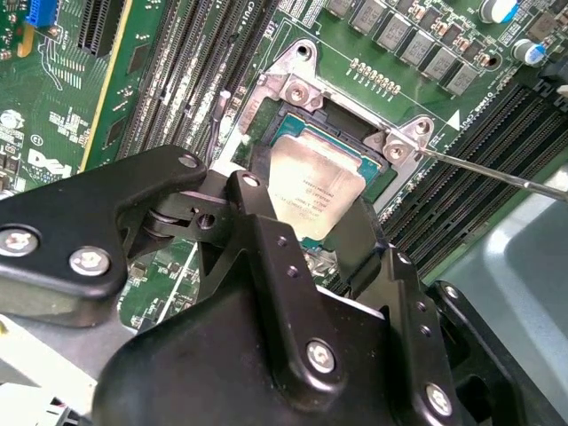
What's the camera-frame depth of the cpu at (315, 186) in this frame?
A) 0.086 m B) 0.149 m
B
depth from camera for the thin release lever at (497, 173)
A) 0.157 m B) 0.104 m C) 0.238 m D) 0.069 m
B
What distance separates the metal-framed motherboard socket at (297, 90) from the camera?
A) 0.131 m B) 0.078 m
A
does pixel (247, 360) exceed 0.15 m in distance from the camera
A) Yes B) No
B
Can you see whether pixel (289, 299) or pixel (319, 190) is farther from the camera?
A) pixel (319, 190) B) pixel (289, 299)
A
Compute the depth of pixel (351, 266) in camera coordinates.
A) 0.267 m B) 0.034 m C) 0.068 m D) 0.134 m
D
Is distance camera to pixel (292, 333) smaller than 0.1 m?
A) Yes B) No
A
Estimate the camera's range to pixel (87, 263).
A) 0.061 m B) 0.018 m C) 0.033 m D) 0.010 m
A
